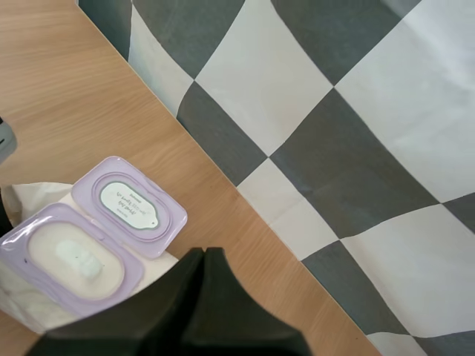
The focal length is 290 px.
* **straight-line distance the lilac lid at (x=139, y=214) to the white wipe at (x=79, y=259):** 69 mm
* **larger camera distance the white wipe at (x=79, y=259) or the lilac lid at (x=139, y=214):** The lilac lid
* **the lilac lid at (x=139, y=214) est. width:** 70 mm
